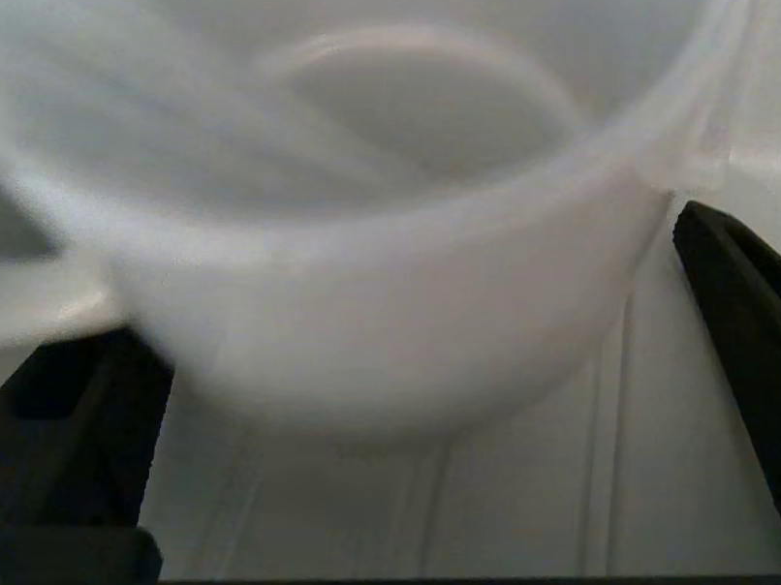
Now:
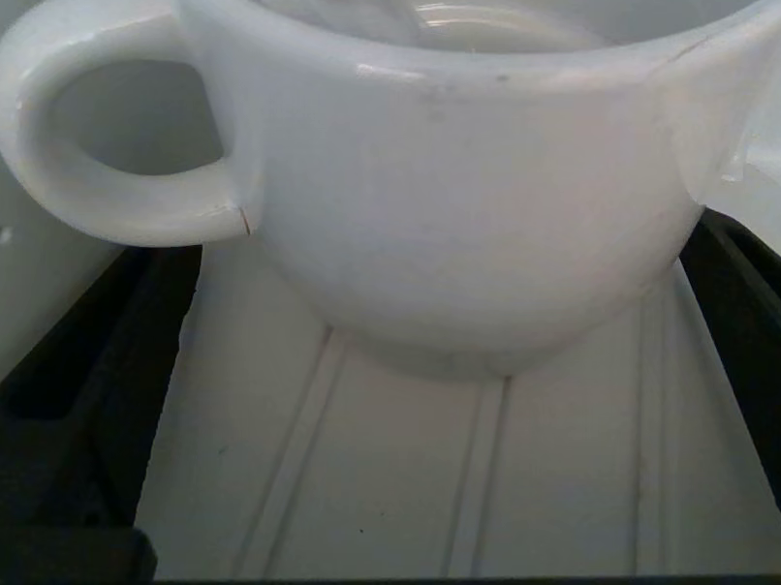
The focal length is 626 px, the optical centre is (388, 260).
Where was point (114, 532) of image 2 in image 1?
on the gripper
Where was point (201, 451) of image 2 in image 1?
hidden
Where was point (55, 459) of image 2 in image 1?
on the gripper
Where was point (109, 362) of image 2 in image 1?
on the gripper
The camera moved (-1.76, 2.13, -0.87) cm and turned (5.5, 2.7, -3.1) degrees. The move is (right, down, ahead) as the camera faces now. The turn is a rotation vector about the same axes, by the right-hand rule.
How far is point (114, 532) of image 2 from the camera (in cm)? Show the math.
In image 1: it moves with the camera, so can't triangulate
Depth by eye ≈ 6.0 cm
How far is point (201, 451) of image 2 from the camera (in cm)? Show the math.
In image 1: hidden, so can't triangulate
Depth by eye ≈ 11.2 cm
